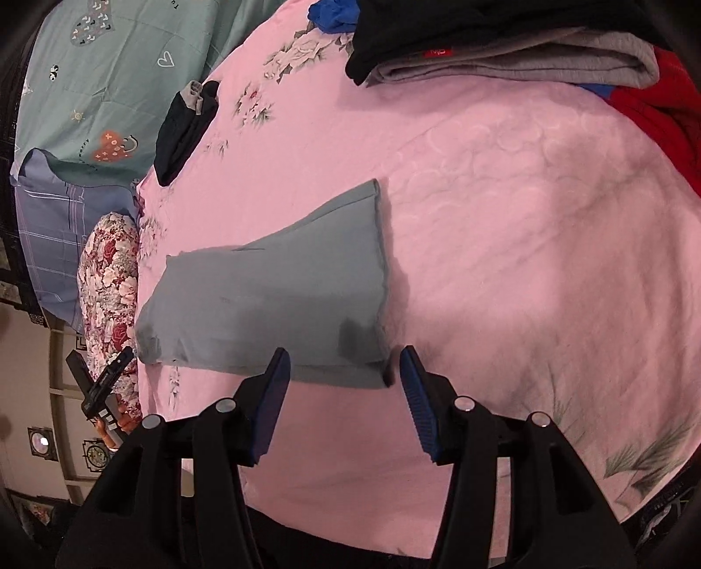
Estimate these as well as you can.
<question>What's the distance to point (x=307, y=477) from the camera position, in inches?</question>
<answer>6.1 in</answer>
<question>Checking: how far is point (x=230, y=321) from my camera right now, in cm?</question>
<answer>24.2 cm</answer>
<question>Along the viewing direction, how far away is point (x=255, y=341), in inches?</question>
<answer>8.4 in</answer>
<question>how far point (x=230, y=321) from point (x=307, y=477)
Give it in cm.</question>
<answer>15.9 cm</answer>
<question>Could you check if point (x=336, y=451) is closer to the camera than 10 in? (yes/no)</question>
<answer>yes</answer>
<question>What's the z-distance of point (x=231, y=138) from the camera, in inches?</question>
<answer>14.2 in</answer>
